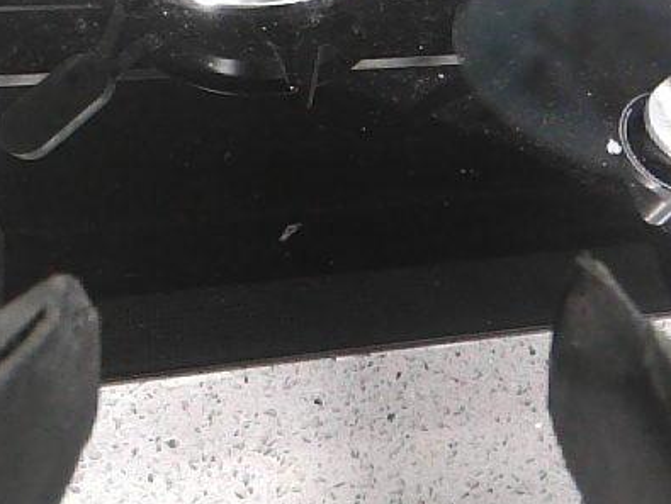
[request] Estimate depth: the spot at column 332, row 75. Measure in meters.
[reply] around 0.335 m
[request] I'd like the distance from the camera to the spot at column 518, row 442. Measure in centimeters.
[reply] around 28.1 cm
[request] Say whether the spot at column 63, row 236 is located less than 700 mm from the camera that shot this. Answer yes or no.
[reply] yes
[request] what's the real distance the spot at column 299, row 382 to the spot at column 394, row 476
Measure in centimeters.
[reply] around 4.2 cm
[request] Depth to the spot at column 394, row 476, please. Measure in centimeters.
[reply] around 27.2 cm
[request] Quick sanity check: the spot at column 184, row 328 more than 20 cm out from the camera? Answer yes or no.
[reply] yes
